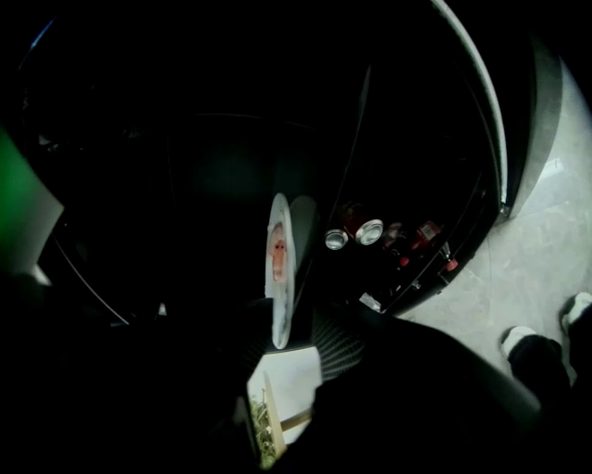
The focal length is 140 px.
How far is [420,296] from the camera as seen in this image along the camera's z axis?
0.973 feet

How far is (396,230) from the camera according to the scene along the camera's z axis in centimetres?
25.9

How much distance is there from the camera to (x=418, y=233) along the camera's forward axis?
0.962 feet

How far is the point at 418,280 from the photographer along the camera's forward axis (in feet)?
1.100

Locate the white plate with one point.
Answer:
[277,278]
